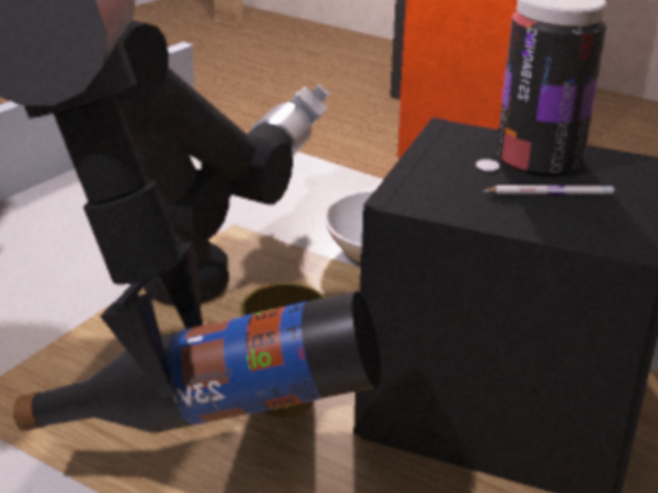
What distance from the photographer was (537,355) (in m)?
0.737

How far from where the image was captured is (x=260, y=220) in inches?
47.78

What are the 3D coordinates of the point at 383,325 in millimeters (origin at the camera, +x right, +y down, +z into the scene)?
(49, 68, 782)

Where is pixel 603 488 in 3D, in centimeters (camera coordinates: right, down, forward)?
(23.8, 20.8, 77.6)

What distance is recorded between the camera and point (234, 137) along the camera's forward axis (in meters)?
0.983

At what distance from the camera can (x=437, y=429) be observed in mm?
815

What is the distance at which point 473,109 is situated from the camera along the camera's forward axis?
2.574 metres

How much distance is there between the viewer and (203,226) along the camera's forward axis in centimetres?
99.7

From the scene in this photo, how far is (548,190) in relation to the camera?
754 millimetres

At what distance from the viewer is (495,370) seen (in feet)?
2.493

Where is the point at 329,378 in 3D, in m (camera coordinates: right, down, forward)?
(0.001, 0.098, 0.677)

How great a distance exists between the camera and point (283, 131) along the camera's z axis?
109.9 centimetres
